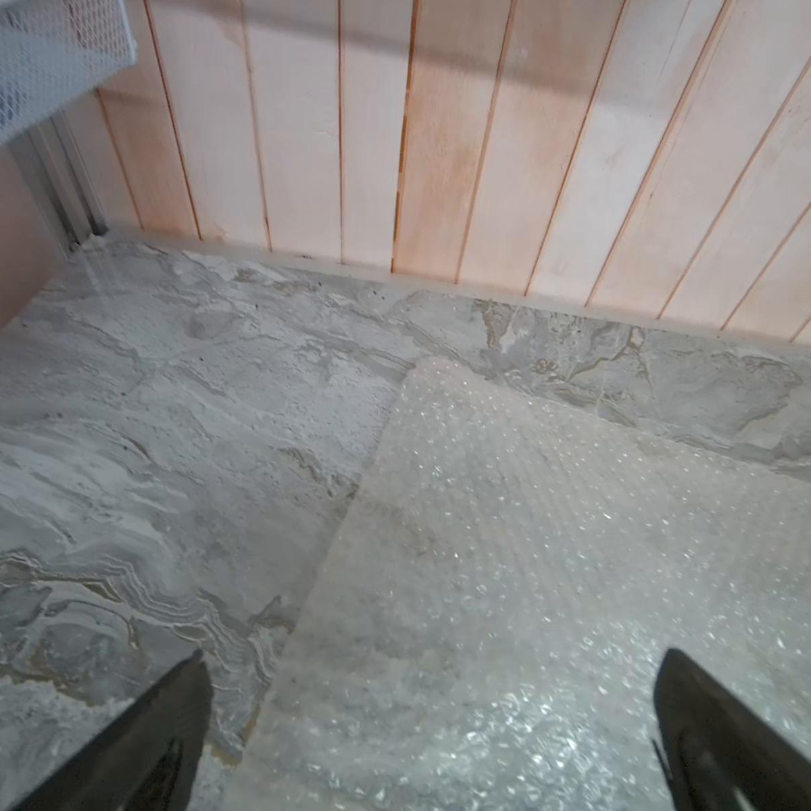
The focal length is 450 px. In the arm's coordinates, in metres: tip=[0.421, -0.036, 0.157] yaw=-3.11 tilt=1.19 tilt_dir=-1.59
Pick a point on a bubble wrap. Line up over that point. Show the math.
Bubble wrap: pixel (566, 597)
Where the gripper would land: (388, 755)
Offset right in the image ≈ 0.094 m
Offset up in the image ≈ 0.069 m
Image right, in the arm's axes = (cos(yaw), sin(yaw)) = (cos(-3.11), sin(-3.11)) = (-1.000, -0.032)
Image up, in the arm's axes = (-sin(yaw), cos(yaw)) = (0.032, -1.000)
Move = offset right × image right + offset up × image up = 0.094 × (-1.000, -0.032) + 0.069 × (0.032, -1.000) = (-0.092, -0.072) m
Goal = tip + move = (0.421, -0.036) + (-0.092, -0.072) = (0.329, -0.108) m
Length of the move = √((-0.092)² + (-0.072)²) = 0.117 m
Already lined up (within 0.02 m)? 0.117 ≥ 0.02, so no
